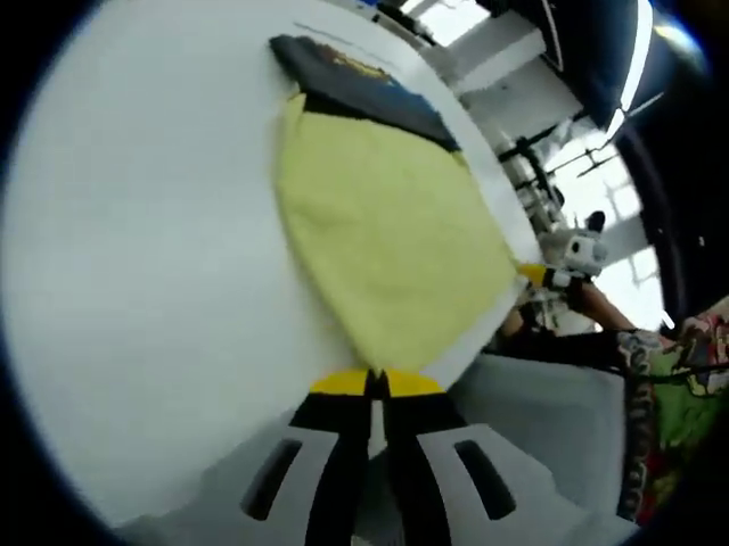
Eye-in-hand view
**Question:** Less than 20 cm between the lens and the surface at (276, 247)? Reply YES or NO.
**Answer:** YES

